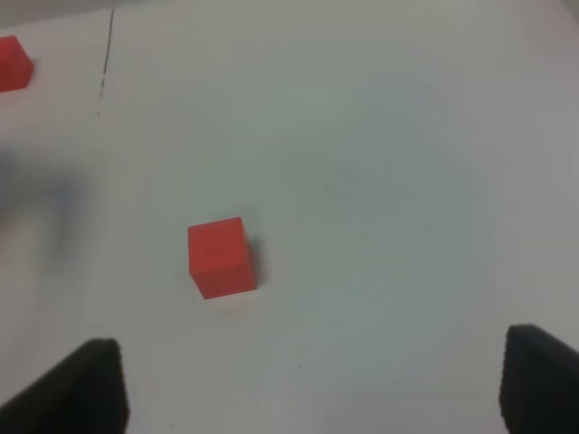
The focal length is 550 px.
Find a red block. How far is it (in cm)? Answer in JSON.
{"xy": [220, 257], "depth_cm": 37.2}
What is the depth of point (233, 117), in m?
0.531
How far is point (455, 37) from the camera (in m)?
0.577
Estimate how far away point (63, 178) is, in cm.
49.0
